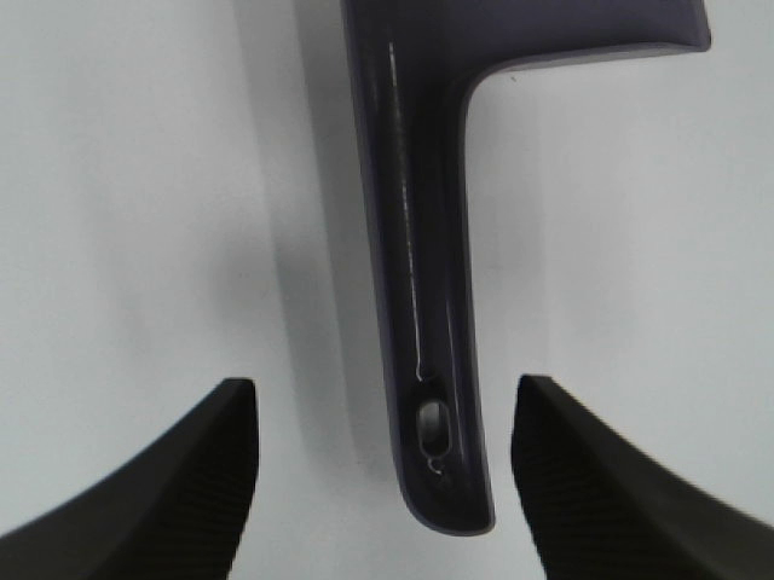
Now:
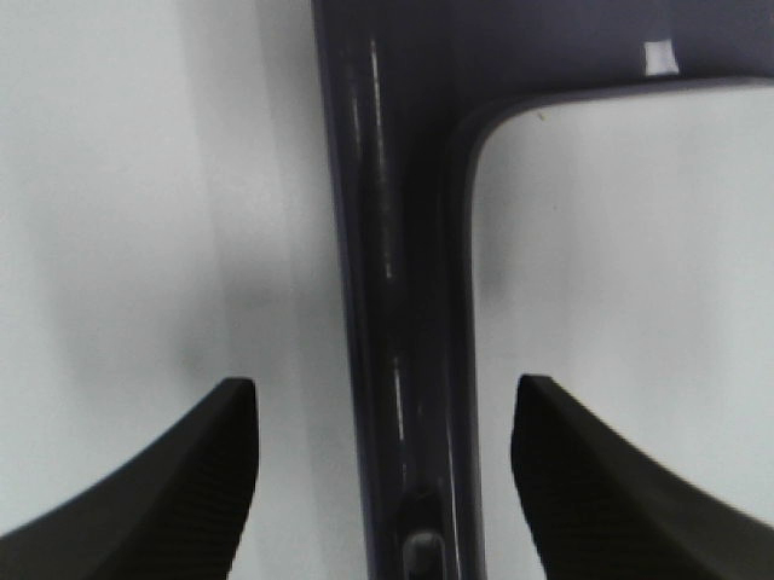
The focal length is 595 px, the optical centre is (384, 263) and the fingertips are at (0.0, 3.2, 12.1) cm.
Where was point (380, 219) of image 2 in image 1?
[397, 164]
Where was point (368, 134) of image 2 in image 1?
[384, 92]
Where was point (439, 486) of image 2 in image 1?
[444, 372]
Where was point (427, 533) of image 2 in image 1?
[434, 403]
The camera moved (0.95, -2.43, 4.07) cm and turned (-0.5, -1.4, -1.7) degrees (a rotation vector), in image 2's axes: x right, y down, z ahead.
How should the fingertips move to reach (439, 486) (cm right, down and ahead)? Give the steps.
Same point in image 1: (444, 372)
Lens distortion: small
Without the rotation = (444, 372) rotated by (0.5, 1.4, 1.7) degrees = (455, 369)
Shift in y = 369 - 486 = -117 px
Pixels from centre = 369 - 263 = 106 px
Depth = (focal length × move down - pixels from centre × move ahead) / shift = (595 × (-2.43) - 106 × 4.07) / (-117) = (-1445.85 - 431.42) / (-117) = -1877.27 / (-117) = 16.0 cm
Right of the camera = (x - centre x) × depth / focal length = (439 - 384) × 16.0 / 595 = 1.5 cm
Down from the camera = (y - centre y) × depth / focal length = (486 - 263) × 16.0 / 595 = 6.0 cm
From the fingertips = (right, down, depth) - fingertips = (1.5, 6.0, 16.0) - (0.0, 3.2, 12.1) = (1.5, 2.8, 3.9) cm
Between the fingers? no
